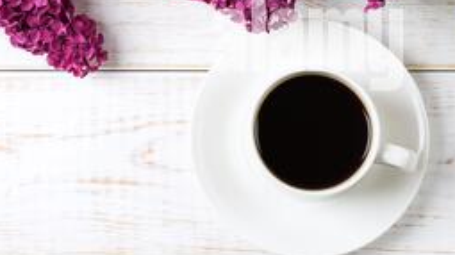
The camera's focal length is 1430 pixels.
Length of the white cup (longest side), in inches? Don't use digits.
Four inches.
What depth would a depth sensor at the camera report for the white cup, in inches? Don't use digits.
Thirty-five inches.
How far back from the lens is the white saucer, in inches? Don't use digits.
Thirty-six inches.
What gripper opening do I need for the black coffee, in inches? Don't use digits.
Three inches.
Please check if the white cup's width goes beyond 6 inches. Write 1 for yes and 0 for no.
0
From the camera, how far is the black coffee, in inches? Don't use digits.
Thirty-five inches.
